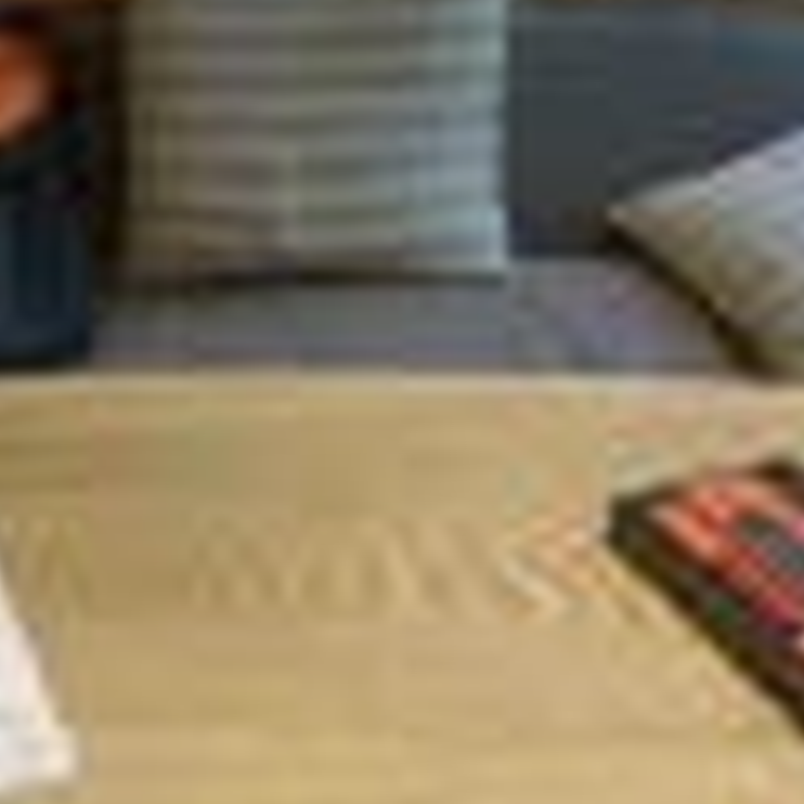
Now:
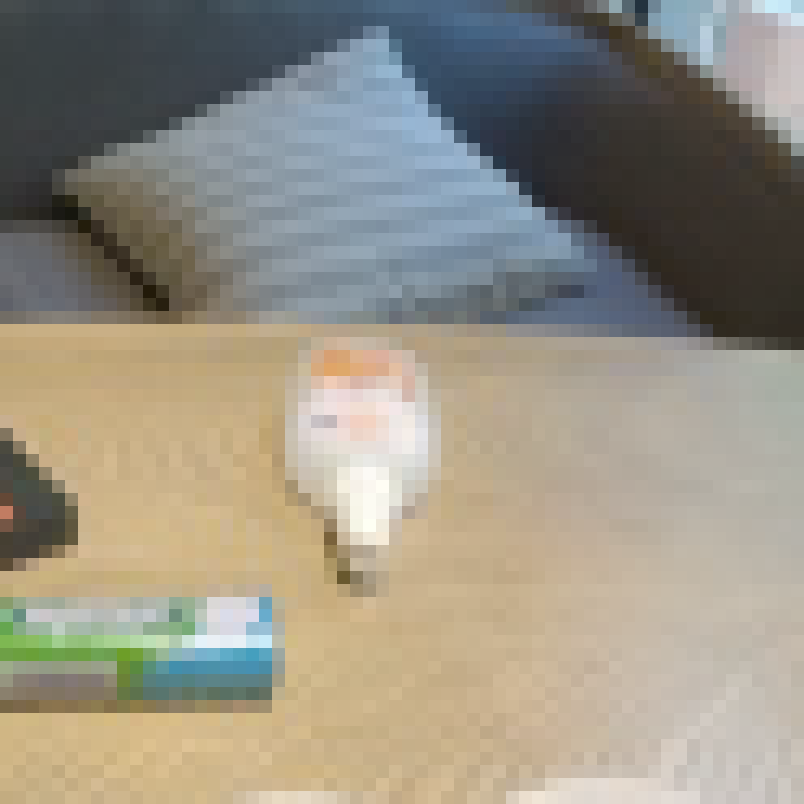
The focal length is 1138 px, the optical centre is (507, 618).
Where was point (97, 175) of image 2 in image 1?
[657, 210]
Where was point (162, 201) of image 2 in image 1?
[742, 242]
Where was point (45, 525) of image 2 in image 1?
out of view
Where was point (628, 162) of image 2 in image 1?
out of view
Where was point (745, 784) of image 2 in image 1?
out of view
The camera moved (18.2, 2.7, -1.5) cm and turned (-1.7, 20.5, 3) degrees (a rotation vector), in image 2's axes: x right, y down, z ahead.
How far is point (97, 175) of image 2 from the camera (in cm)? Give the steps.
Match in image 1: (657, 210)
Lens distortion: too large to triangulate
Depth by eye: about 117.3 cm
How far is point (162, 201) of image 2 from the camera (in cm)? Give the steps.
Match in image 1: (742, 242)
Lens distortion: too large to triangulate
Depth by eye: about 111.5 cm
